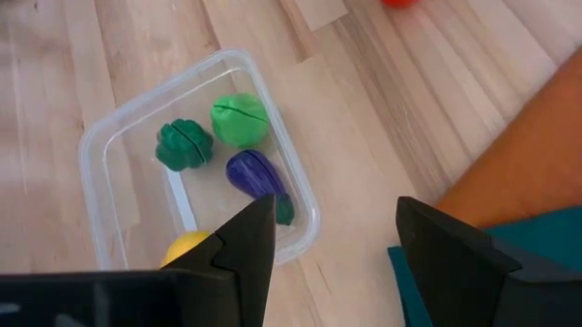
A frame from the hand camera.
**Question:** Taking max over x of the image's centre point and the yellow lemon, which would be picked, the object or the centre?
**Answer:** The centre

**Question:** If you crop this photo a little at a time from the top edge, which of the yellow lemon or the purple eggplant gets cut off first?
**Answer:** The purple eggplant

**Question:** To bring the yellow lemon and the gripper together by moving only the yellow lemon, which way should it go in the camera view: right or left?
**Answer:** Right

**Question:** Coming at the purple eggplant from the side nearest the gripper: is that from the left or right in the image?
**Answer:** Right

